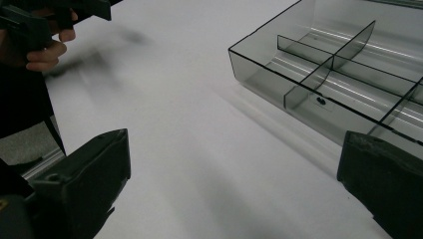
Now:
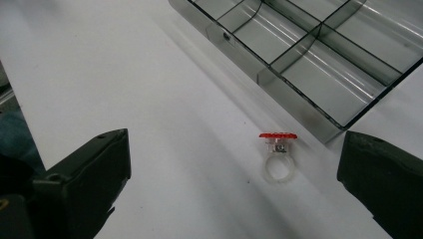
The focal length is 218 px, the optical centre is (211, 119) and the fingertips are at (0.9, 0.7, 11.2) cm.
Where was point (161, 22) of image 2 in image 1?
[223, 93]
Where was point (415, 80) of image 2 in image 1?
out of view
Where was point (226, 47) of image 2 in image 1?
[318, 112]
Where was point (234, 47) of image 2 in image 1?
[331, 111]
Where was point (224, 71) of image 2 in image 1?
[306, 139]
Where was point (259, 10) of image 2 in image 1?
[328, 77]
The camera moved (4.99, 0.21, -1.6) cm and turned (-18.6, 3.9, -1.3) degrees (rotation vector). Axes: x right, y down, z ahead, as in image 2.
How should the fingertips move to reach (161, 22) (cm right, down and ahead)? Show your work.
In image 1: (223, 93)
Lens distortion: small
Without the rotation = (223, 93) rotated by (18.6, -3.9, 1.3) degrees = (210, 16)
Shift in x = 210 - 161 = 49 px
Pixels from centre = 210 - 211 = -1 px
Depth = (focal length × move right - pixels from centre × move ahead) / shift = (218 × 4.99 - (-1) × (-1.6)) / 49 = (1087.82 - 1.6) / 49 = 1086.22 / 49 = 22.2 cm
Right of the camera = (x - centre x) × depth / focal length = (161 - 211) × 22.2 / 218 = -5.1 cm
Down from the camera = (y - centre y) × depth / focal length = (22 - 119) × 22.2 / 218 = -9.9 cm
Offset = (right, down, depth) - fingertips = (-5.1, -9.9, 22.2) - (0.9, 0.7, 11.2) = (-6.0, -10.6, 11.0) cm
Would closing now pinch that exact spot? no
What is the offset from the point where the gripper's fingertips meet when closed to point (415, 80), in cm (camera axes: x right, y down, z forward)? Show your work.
In image 1: out of view, so can't triangulate
Depth by eye ≈ 14.9 cm
Right of the camera ≈ 14.1 cm
Down from the camera ≈ -2.7 cm
Offset = (right, down, depth) - fingertips = (14.1, -2.7, 14.9) - (0.9, 0.7, 11.2) = (13.2, -3.4, 3.7) cm
Would closing now pinch that exact spot? no
